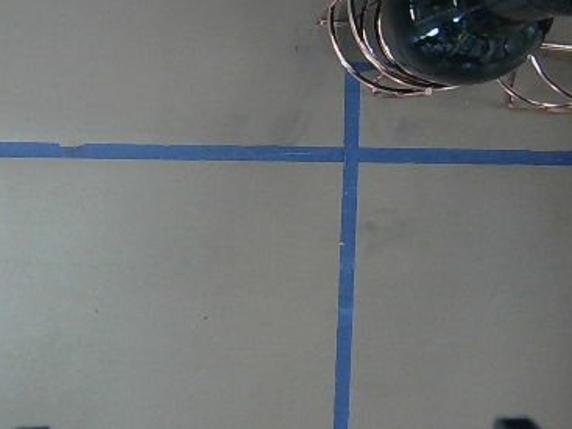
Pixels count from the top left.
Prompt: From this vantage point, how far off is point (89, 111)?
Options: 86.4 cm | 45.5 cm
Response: 45.5 cm

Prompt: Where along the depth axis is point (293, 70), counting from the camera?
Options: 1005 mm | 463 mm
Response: 463 mm

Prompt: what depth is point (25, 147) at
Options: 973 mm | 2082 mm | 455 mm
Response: 455 mm

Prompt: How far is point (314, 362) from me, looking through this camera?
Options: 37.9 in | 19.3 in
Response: 19.3 in

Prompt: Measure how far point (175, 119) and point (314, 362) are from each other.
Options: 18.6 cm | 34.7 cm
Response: 18.6 cm

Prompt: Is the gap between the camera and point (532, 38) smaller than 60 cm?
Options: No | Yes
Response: Yes

